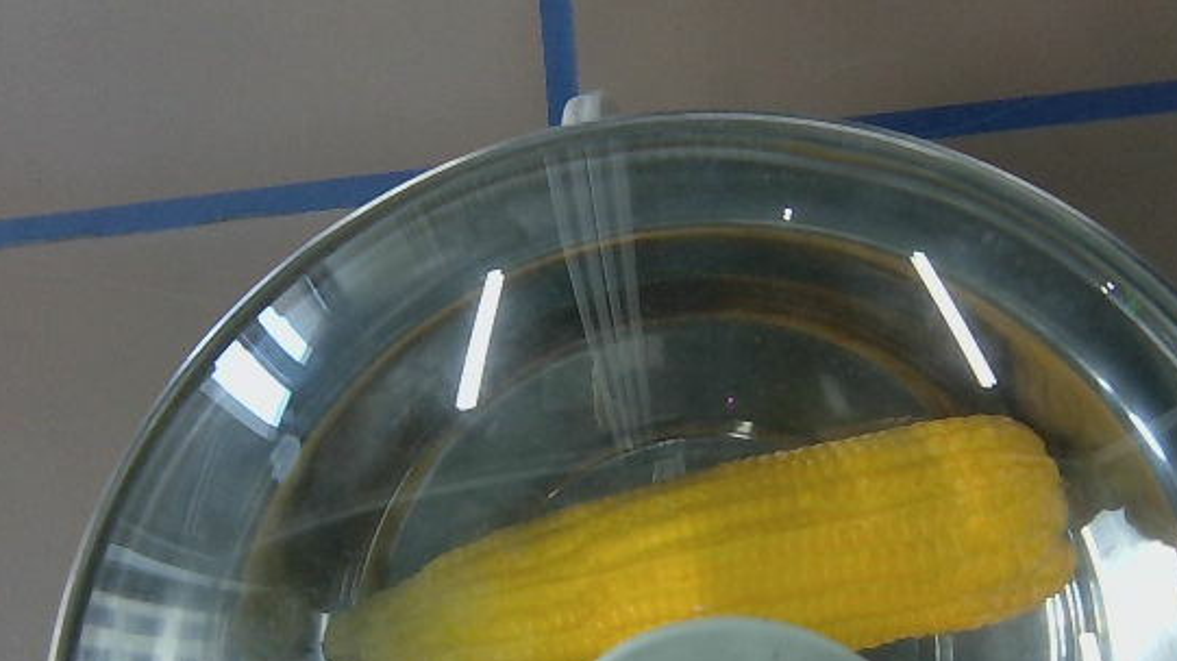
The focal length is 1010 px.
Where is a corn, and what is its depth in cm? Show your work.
Pixel: (919, 529)
Edge pixels: (325, 643), (1065, 502)
Span in pixels = √((1065 − 325)² + (643 − 502)²) = 753 px
Physical span ≈ 17.6 cm
Distance = focal length × physical span / span in pixels = 1010 × 17.6 / 753 = 23.6 cm
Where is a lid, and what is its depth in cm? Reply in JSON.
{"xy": [590, 312], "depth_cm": 23.6}
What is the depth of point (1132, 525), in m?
0.22
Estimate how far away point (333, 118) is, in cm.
32.3
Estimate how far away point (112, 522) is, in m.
0.20
